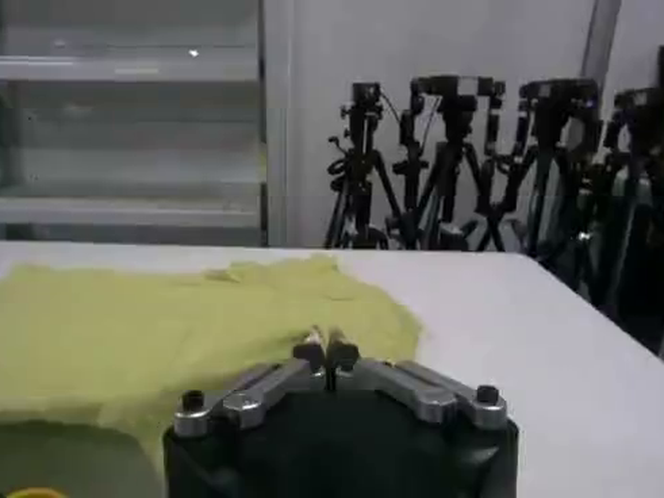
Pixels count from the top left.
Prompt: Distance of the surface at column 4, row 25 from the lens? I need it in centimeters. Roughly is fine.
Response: Around 139 centimeters.

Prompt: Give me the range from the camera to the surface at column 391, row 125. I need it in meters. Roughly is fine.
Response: Around 1.65 meters.

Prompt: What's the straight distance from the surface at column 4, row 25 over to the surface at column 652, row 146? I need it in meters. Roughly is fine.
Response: Approximately 1.99 meters.

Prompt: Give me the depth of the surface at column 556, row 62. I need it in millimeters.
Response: 1640 millimeters from the camera.

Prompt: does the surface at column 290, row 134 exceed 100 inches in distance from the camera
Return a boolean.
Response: false

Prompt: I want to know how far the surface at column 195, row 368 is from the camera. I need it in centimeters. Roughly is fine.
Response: Looks like 38 centimeters.

